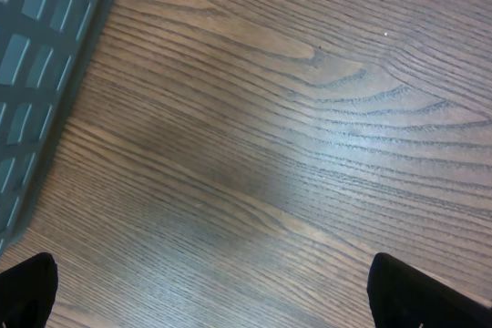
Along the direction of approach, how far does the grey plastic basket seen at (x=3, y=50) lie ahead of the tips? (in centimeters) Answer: It's 8.1 centimeters.
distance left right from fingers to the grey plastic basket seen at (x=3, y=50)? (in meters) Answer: Best guess: 0.099 meters to the left.
